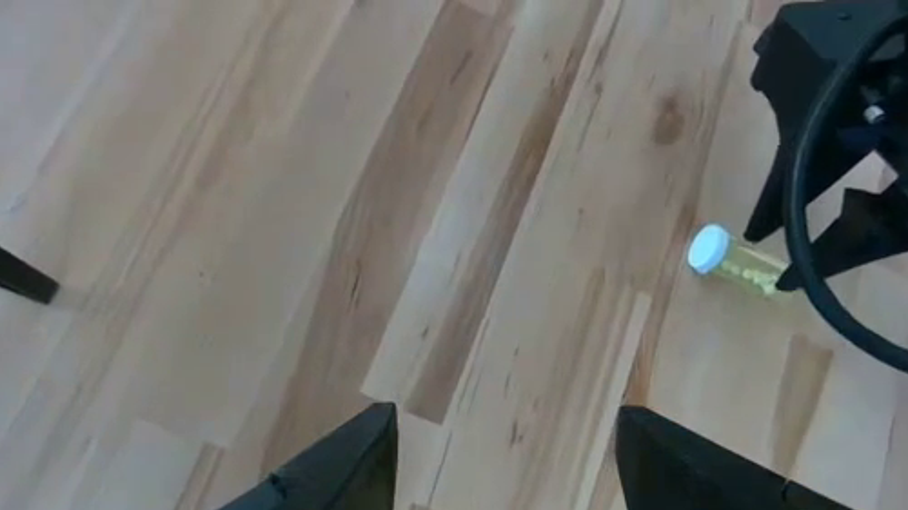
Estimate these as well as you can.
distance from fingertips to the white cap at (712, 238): 264 millimeters.
